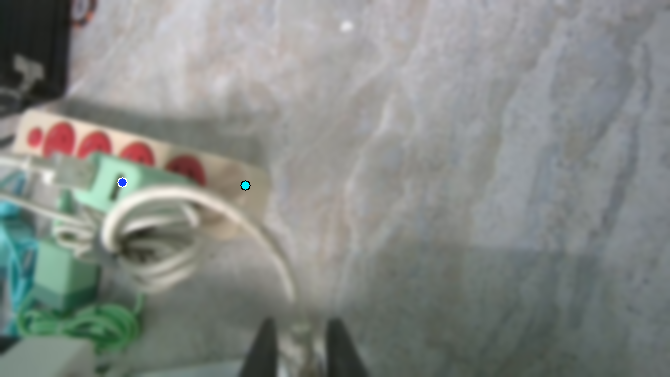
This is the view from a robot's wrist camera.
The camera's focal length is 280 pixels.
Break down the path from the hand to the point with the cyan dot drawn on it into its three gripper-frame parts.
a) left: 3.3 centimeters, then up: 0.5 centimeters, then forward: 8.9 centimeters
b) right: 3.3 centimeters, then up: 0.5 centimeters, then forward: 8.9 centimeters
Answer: a)
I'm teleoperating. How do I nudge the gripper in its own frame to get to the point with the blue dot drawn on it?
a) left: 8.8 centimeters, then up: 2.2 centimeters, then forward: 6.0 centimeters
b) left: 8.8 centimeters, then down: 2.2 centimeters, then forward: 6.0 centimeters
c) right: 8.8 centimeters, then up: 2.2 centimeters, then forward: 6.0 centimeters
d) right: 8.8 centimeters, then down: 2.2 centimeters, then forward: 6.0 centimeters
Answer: a)
